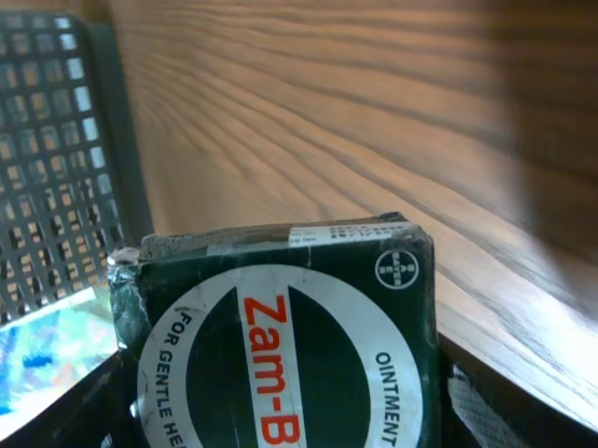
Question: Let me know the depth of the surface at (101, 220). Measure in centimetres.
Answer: 51.7 centimeters.

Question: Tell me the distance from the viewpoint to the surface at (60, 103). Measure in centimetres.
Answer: 43.5 centimeters.

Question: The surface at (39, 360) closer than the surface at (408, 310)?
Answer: No.

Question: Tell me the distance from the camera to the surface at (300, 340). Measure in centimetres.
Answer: 7.5 centimeters.

